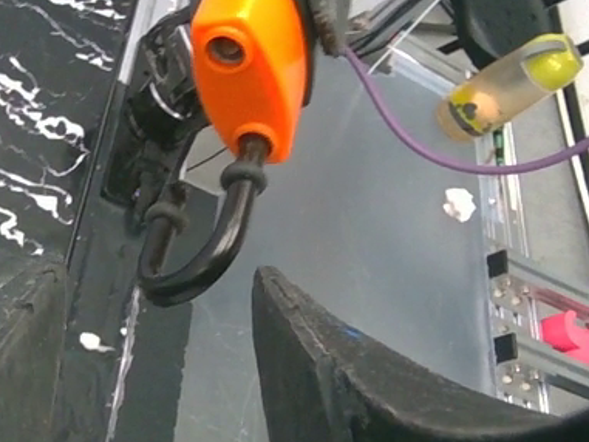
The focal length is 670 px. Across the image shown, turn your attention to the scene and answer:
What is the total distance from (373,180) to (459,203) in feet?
0.438

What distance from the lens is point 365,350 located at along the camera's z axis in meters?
0.098

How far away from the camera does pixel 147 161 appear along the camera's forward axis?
60.6 cm

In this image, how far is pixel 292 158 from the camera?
74.2 centimetres

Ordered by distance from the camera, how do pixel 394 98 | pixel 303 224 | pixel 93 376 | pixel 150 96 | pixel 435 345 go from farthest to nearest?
pixel 394 98 → pixel 435 345 → pixel 303 224 → pixel 150 96 → pixel 93 376

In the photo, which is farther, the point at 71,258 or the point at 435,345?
the point at 435,345

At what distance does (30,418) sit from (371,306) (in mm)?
635

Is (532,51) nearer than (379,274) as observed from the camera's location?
No

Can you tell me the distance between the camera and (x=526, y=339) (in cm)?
81.9

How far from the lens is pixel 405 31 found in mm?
892

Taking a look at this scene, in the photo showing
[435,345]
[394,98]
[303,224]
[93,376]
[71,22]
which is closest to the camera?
[93,376]

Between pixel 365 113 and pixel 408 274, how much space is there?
208 millimetres

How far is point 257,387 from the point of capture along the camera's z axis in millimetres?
599

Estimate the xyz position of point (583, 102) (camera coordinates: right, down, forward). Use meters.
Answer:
(1.118, -0.471, 2.868)

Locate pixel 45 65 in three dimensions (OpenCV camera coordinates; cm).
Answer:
(-23.2, -14.6, 59.3)

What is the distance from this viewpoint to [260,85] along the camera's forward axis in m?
0.145

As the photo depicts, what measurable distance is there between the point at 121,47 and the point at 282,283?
23.16 inches

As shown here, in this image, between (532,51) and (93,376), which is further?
(532,51)

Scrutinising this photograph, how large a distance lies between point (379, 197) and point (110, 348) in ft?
1.277

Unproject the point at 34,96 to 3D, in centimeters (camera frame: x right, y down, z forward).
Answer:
(-23.4, -11.3, 57.2)

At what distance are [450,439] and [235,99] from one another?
0.363 ft

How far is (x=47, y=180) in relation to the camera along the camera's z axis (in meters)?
0.548

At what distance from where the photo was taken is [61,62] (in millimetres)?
604
